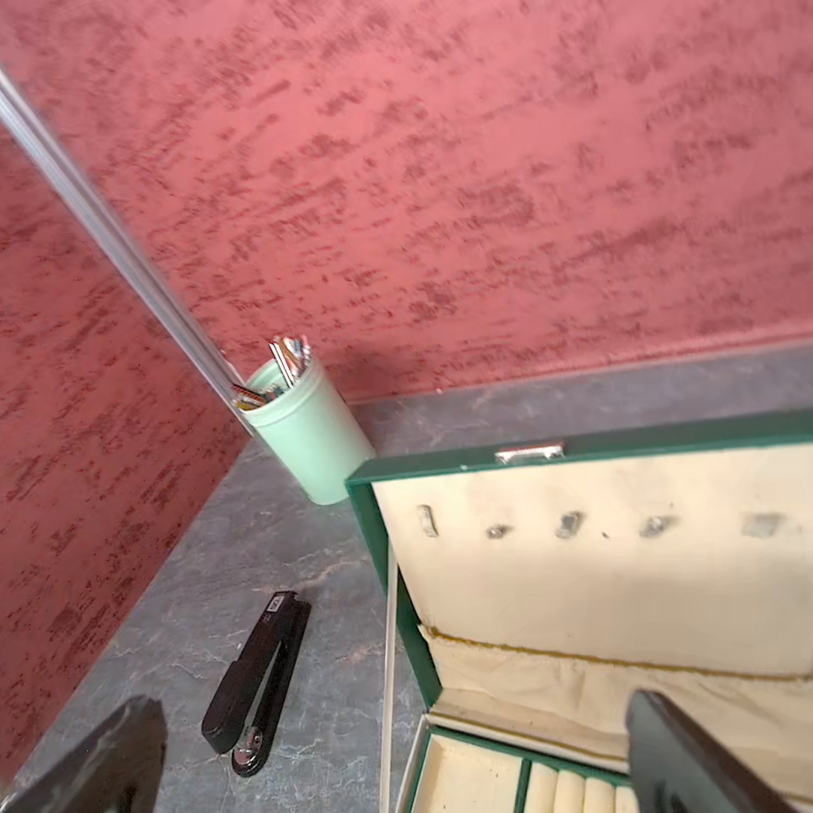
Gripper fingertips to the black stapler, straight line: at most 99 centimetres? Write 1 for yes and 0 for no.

1

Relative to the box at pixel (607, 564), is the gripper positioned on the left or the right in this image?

left

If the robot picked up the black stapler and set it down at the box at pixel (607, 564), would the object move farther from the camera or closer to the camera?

closer

